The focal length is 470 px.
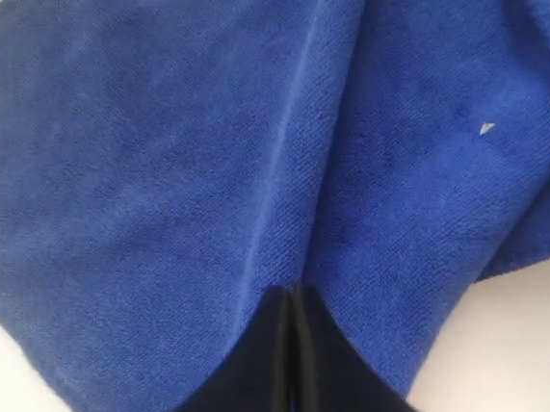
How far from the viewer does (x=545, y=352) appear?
0.20 m

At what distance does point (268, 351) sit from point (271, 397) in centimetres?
1.4

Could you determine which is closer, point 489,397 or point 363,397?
point 363,397

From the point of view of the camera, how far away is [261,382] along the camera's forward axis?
0.249 feet

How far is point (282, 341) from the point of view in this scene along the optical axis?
0.09m

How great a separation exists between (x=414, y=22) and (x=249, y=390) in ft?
0.52

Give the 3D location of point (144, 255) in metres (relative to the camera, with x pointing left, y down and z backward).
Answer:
(0.057, 0.022, -0.210)

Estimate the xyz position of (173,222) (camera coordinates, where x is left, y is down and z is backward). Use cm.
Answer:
(4.4, 0.7, -20.8)

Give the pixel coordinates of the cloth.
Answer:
(170, 158)

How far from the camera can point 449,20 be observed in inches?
7.03

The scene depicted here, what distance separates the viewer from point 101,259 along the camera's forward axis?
21.4 cm

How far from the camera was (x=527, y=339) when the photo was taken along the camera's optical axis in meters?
0.20

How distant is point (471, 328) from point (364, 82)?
0.364 ft

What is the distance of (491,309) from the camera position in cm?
19.8

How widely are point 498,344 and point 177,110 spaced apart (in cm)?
17.1

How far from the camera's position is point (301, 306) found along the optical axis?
10.3cm

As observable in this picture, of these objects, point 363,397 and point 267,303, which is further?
point 267,303

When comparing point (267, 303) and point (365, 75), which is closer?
point (267, 303)
